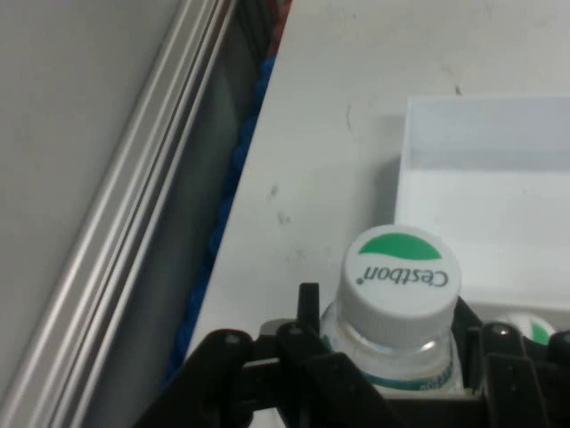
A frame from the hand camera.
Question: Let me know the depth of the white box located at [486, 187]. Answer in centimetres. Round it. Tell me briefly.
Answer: The white box located at [486, 187] is at a depth of 50 centimetres.

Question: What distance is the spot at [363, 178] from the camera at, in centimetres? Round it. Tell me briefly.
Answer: From the viewpoint of this photo, the spot at [363, 178] is 54 centimetres away.

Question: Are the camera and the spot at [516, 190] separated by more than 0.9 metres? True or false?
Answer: False

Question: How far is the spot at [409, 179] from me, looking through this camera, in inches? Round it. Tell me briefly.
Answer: The z-distance from the camera to the spot at [409, 179] is 20 inches.

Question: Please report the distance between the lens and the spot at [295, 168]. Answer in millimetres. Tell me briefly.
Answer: The camera is separated from the spot at [295, 168] by 562 millimetres.

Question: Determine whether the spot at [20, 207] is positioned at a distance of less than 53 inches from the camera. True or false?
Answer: True

